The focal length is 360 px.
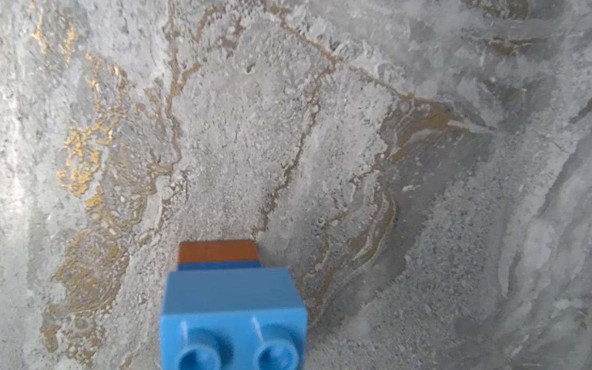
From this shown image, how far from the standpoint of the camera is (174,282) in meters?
0.085

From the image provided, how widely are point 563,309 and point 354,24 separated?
163 millimetres

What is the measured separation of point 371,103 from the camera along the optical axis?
14.5 cm

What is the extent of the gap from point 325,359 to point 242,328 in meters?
0.107

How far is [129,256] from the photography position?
0.442 feet

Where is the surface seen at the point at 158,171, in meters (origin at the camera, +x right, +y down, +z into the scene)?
(-0.053, -0.005, 0.130)

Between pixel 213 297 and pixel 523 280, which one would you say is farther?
pixel 523 280

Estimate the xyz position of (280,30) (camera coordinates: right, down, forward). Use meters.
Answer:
(-0.007, -0.051, 0.130)

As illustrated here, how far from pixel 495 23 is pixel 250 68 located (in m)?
0.093

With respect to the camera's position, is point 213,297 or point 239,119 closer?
point 213,297

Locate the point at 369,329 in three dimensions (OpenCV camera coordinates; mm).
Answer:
(32, 62, 171)

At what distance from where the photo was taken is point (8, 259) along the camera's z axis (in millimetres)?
123

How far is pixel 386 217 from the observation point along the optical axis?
0.159 meters

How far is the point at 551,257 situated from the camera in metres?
0.185

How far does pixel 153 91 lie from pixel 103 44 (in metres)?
0.022

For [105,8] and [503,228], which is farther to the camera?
[503,228]

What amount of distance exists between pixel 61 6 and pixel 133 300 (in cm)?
10.5

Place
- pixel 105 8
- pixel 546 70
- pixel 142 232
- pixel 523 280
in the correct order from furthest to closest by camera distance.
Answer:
pixel 523 280
pixel 546 70
pixel 142 232
pixel 105 8

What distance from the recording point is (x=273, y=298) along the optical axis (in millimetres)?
82

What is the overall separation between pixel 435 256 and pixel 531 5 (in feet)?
0.318

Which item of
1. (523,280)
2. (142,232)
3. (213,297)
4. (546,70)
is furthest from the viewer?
(523,280)

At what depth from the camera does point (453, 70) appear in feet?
0.494

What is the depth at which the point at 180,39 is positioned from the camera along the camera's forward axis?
0.122 m
